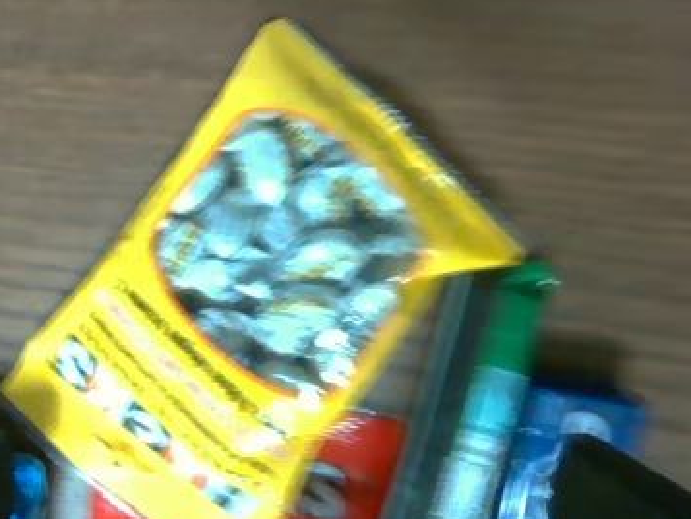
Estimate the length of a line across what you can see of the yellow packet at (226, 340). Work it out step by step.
Real span: about 16.8 cm
Edges: (103, 488), (408, 124)
Span in the image = sqrt((408 - 103)^2 + (488 - 124)^2) = 475 px
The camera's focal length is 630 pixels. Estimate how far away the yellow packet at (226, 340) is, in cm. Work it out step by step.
Depth = focal length * real span / span in the image = 630 * 16.8 / 475 = 22.3 cm
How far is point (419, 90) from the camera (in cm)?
21.8
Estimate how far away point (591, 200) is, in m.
0.220
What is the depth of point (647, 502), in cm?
7.2
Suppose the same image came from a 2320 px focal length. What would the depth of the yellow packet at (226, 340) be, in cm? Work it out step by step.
Depth = focal length * real span / span in the image = 2320 * 16.8 / 475 = 82.1 cm
